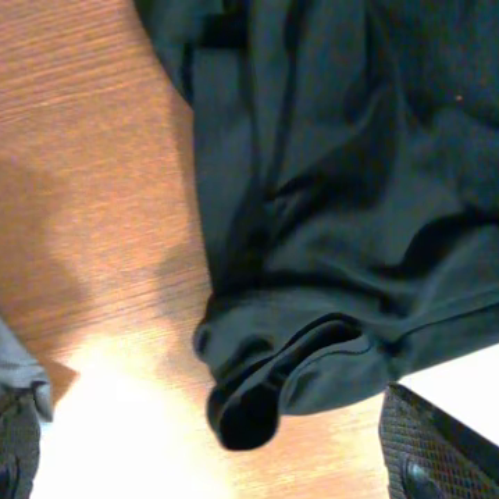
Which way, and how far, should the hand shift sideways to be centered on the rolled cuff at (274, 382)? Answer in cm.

right: 4.5 centimeters

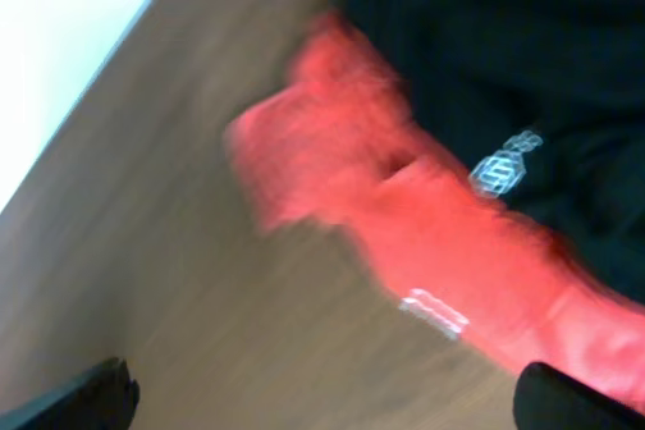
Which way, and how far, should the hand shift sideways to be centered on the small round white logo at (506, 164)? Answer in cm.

right: 10.8 centimeters

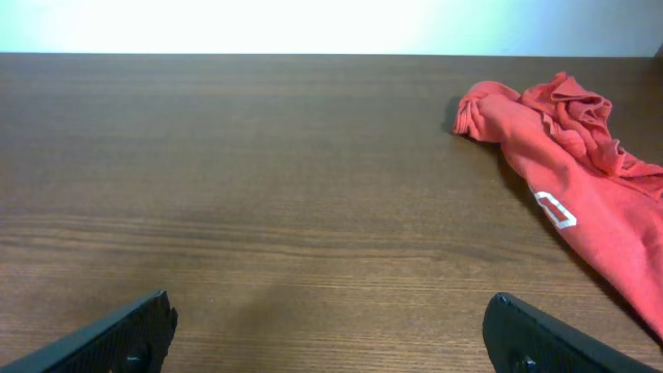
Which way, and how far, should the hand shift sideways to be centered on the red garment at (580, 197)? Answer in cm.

right: 21.0 centimeters

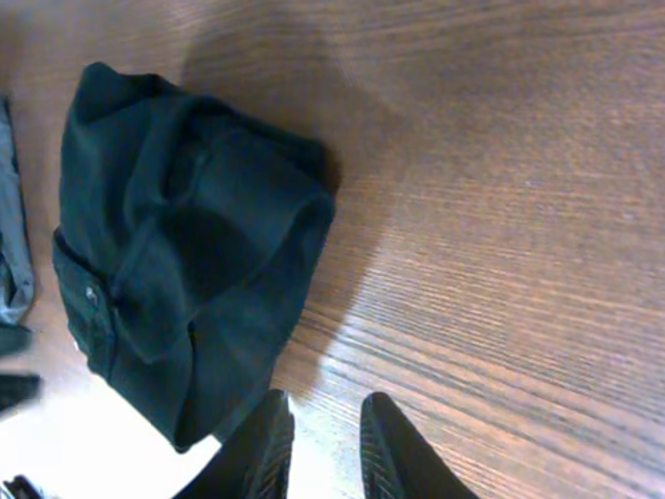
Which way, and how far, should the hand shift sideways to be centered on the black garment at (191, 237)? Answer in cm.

left: 7.3 centimeters

